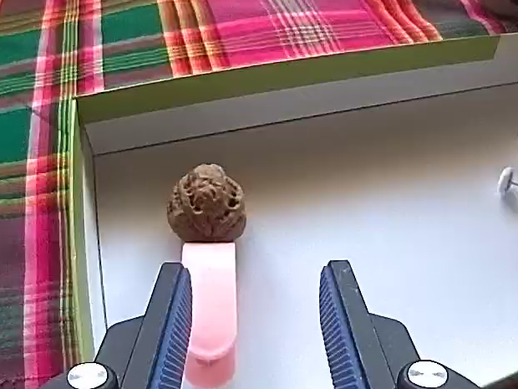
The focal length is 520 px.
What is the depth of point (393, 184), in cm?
21.1
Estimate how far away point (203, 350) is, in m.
0.137
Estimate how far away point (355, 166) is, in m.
0.217
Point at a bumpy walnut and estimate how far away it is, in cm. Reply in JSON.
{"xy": [204, 209], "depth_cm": 17.3}
